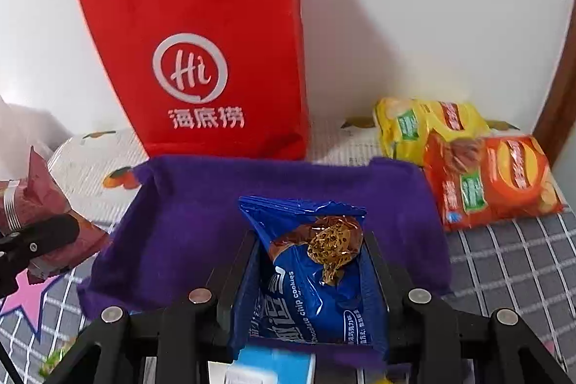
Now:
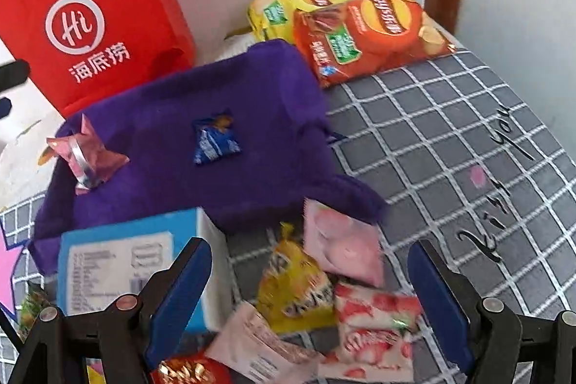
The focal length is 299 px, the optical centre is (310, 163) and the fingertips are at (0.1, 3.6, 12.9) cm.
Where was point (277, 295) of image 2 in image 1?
out of view
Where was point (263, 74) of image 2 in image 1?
[386, 197]
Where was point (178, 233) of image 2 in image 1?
[284, 380]
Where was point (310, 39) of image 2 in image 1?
[443, 175]
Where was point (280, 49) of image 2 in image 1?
[411, 177]
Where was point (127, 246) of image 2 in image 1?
[220, 369]
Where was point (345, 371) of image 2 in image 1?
out of view
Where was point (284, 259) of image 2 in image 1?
out of view
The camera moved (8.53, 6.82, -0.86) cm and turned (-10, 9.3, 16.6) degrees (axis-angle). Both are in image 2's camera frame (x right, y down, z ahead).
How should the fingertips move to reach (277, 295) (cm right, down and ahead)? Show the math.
In image 1: out of view, so can't triangulate
Depth by eye ≈ 18.5 cm
Right of the camera ≈ -2.2 cm
Down from the camera ≈ 8.9 cm
From the fingertips = (right, down, depth) − fingertips = (-2.2, 8.9, 18.5) − (0.1, 3.6, 12.9) = (-2.3, 5.3, 5.6) cm
Between the fingers? no
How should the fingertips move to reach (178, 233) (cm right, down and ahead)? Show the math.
In image 1: (284, 380)
Lens distortion: too large to triangulate
Depth by eye ≈ 19.2 cm
Right of the camera ≈ -9.2 cm
Down from the camera ≈ 5.0 cm
From the fingertips = (right, down, depth) − fingertips = (-9.2, 5.0, 19.2) − (0.1, 3.6, 12.9) = (-9.3, 1.4, 6.3) cm
Between the fingers? no
